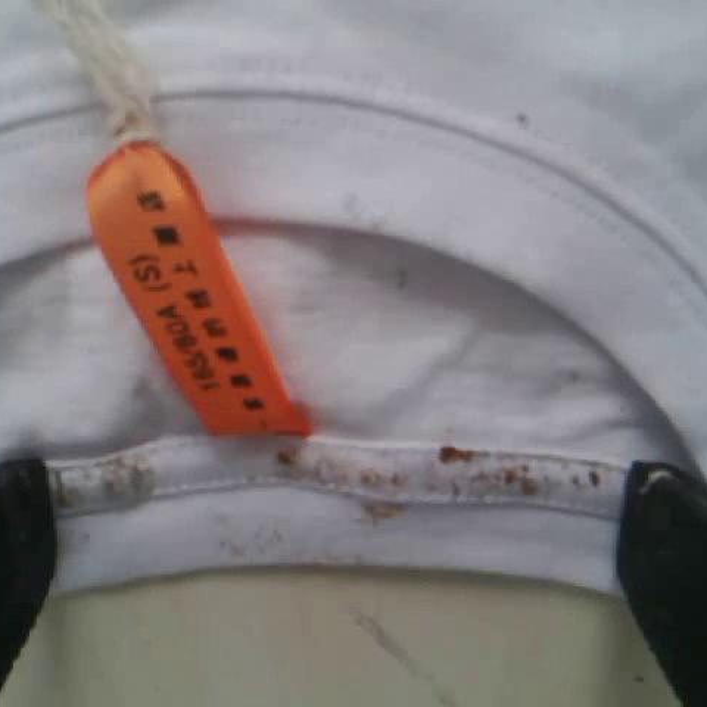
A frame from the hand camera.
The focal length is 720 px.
Query: Depth reading at the orange neck tag at [198, 315]? Measure in cm. No need to be exact. Just the number.
Result: 9
Query: How long is the orange neck tag at [198, 315], as best you can tell? Measure in cm. No need to be exact. Just the number.
Result: 4
Query: is the orange neck tag at [198, 315] over 3 centimetres wide
(yes/no)
Result: no
